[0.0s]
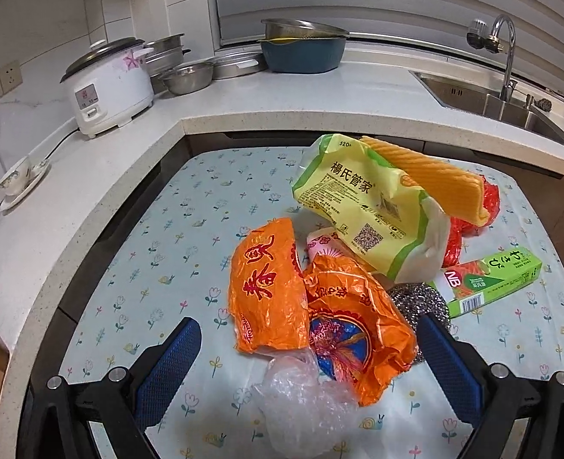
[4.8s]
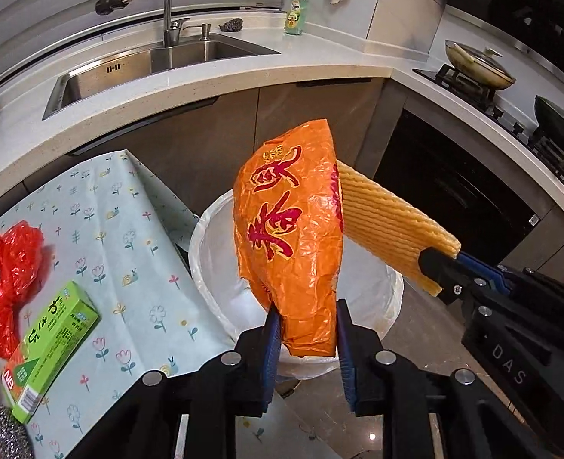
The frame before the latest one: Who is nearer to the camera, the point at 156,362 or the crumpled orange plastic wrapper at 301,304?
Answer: point at 156,362
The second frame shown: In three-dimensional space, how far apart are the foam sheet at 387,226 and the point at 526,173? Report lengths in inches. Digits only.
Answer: 28.6
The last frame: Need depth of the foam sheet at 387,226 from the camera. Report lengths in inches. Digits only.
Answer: 6.6
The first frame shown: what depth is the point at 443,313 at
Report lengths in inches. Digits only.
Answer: 7.5
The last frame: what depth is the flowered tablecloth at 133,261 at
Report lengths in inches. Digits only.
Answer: 9.4
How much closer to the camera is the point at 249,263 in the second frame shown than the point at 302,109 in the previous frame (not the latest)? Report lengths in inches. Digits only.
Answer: 12.6
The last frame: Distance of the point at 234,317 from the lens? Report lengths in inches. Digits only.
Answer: 13.0
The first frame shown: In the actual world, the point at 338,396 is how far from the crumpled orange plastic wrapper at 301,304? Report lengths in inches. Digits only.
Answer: 3.0
